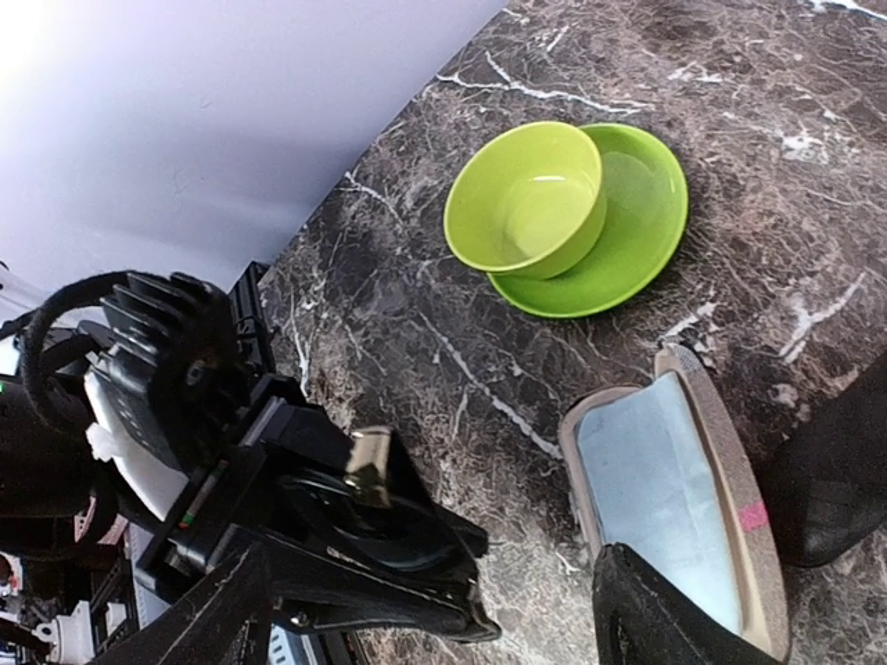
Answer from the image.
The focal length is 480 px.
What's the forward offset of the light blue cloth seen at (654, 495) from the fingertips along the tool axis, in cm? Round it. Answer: About 10 cm.
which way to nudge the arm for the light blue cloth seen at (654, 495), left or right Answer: Right.
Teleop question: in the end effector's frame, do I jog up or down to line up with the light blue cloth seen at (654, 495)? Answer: Down.
